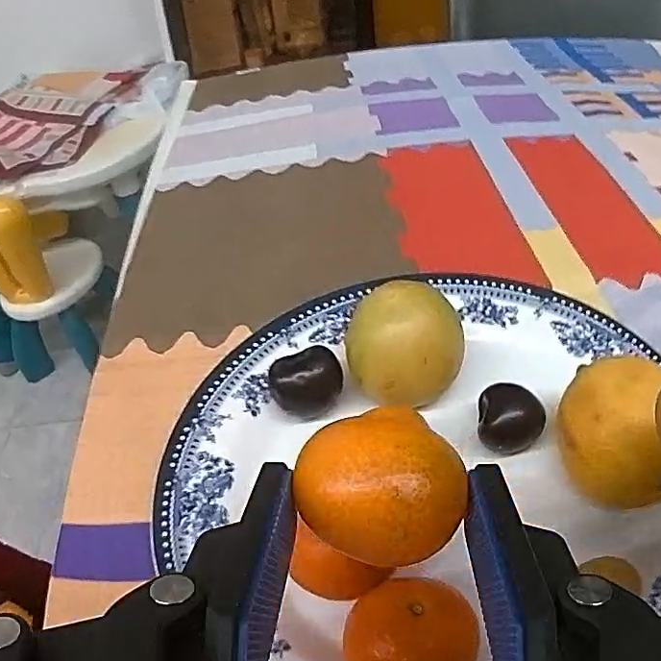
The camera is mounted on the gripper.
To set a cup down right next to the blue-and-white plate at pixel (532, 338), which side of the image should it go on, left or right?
Right.
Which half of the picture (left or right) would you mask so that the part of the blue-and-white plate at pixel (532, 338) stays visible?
Left.
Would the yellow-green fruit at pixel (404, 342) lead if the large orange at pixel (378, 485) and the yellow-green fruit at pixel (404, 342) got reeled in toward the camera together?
No.
